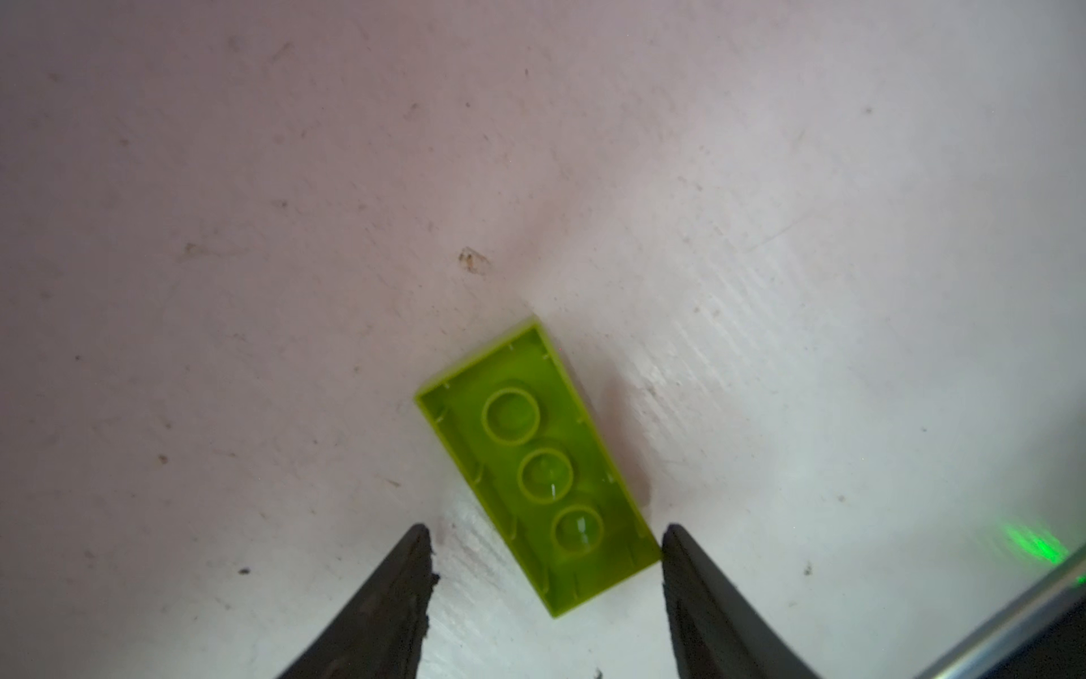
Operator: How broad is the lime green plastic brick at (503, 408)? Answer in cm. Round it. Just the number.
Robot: 3
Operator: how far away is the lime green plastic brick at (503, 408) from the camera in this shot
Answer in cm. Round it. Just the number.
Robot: 9
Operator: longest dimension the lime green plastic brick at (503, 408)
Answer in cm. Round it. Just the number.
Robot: 6
